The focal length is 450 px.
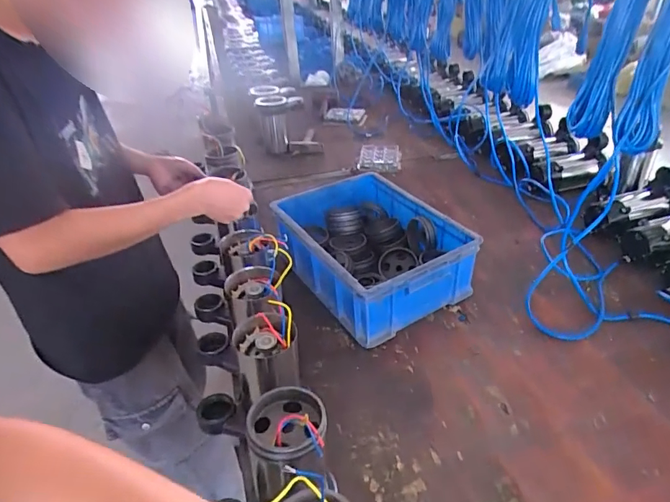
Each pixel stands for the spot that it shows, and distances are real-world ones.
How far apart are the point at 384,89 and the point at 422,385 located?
162.6cm

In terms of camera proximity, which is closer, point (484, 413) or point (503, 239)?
point (484, 413)

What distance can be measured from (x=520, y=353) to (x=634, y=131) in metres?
0.452

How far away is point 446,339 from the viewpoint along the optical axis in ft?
2.874

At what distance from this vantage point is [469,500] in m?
0.612

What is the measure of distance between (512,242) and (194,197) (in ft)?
2.278

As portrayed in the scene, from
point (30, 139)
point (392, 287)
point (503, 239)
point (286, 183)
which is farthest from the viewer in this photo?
point (286, 183)

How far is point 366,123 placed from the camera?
1.992 meters

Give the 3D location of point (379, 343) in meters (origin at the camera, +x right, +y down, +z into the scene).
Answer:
(0.091, 0.184, 0.885)

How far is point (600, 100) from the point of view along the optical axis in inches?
32.73

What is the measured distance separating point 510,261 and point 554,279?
0.371 ft

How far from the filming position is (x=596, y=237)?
1.070 meters

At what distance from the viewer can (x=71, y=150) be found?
728mm

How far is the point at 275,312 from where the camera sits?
0.703 meters

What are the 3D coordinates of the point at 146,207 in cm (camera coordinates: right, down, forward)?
(-30.2, -7.1, 75.7)

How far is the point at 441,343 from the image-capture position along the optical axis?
86.7 centimetres

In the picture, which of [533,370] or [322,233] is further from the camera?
[322,233]

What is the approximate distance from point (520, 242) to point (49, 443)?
1021mm

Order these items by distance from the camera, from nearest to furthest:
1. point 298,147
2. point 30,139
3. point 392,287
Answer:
point 30,139, point 392,287, point 298,147

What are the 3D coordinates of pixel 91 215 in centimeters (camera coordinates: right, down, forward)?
(-34.7, -5.1, 68.1)

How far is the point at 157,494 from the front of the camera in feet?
1.107

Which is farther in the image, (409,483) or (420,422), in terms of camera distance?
(420,422)

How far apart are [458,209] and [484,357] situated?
2.149ft
